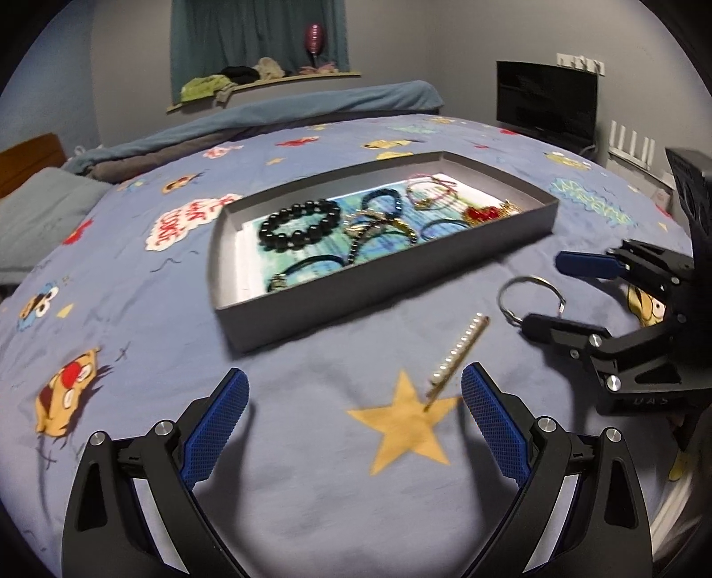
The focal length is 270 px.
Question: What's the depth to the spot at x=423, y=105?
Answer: 1053 millimetres

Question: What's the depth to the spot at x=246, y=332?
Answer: 145 millimetres

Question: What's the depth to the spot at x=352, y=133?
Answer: 704 millimetres

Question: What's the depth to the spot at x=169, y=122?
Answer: 1461 millimetres

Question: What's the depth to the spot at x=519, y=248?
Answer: 195 millimetres

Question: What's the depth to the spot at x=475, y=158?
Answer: 437 millimetres

